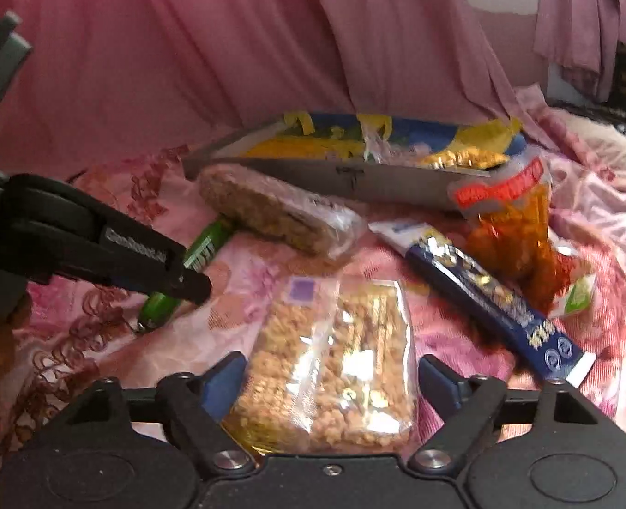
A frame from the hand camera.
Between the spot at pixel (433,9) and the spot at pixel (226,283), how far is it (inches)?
Just about 23.9 inches.

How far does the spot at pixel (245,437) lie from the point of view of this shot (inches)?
Depth: 4.1 inches.

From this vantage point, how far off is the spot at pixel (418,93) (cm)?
Roughly 58.5 centimetres.

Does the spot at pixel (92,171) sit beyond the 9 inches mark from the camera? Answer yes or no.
Yes

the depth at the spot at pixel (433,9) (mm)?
Around 490 millimetres.

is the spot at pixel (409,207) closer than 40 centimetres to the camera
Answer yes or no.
Yes

